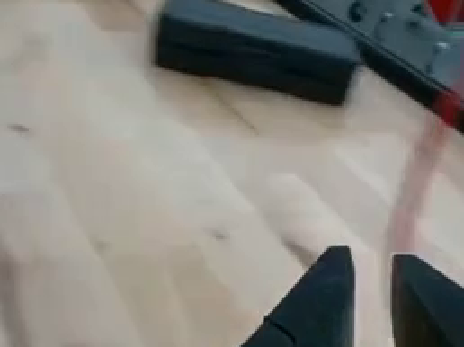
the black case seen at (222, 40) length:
14.8 cm.
